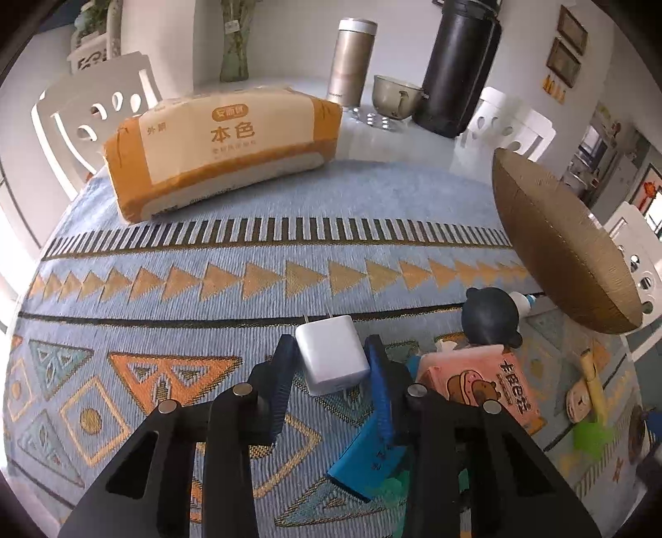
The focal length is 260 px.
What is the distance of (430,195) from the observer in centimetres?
24.8

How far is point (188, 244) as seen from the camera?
6.25 inches

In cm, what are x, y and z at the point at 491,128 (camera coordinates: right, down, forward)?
(51.9, -46.8, 58.4)

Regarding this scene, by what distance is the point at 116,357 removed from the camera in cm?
10.2

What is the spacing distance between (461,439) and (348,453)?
5.1cm

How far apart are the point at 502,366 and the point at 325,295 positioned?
0.352ft

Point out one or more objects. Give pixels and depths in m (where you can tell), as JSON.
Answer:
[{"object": "tissue pack", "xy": [224, 145], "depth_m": 0.159}, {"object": "dark round toy", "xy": [490, 317], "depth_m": 0.125}, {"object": "pink packet", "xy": [484, 385], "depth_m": 0.089}, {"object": "glass bowl", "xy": [395, 97]}, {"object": "blue box", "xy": [368, 464], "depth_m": 0.086}, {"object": "white plug charger", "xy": [331, 356], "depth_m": 0.104}]

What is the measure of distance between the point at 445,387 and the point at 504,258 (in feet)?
0.60

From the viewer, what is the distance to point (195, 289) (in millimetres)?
139

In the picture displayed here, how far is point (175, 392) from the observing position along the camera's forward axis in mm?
102

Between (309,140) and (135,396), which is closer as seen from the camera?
(135,396)

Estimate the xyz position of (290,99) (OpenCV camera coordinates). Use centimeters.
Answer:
(-3.0, -14.3, 16.9)

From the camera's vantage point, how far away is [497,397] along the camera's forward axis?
0.08m

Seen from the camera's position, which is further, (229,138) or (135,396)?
(229,138)

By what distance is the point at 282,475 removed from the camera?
8.8cm

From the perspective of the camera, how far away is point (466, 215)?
23.8 centimetres

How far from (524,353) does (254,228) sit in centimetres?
22.5

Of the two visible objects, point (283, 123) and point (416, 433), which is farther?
point (283, 123)
